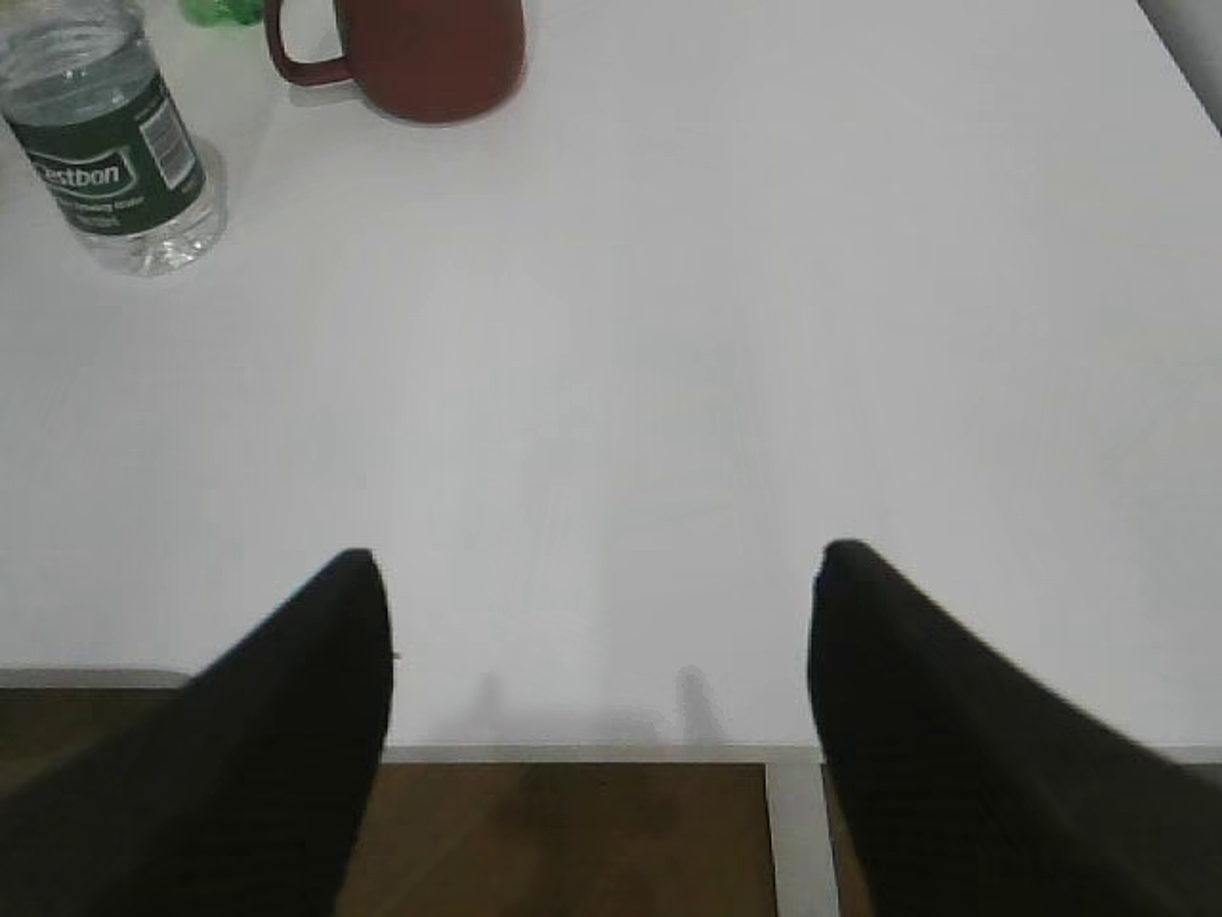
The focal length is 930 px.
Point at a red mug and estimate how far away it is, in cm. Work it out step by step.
Pixel: (434, 62)
Edges: (273, 61), (524, 61)
Size in the image = 524 - 273 = 251 px
True size ≈ 11.3 cm
Distance = focal length * true size / size in the image = 930 * 11.3 / 251 = 41.9 cm
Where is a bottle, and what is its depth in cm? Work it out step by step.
Pixel: (90, 113)
Edges: (35, 169), (172, 102)
Size in the image = sqrt((172 - 35)^2 + (169 - 102)^2) = 153 px
True size ≈ 5.3 cm
Distance = focal length * true size / size in the image = 930 * 5.3 / 153 = 32.2 cm
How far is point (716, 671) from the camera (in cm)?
28.4
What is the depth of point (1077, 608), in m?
0.291
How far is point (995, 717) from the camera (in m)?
0.079
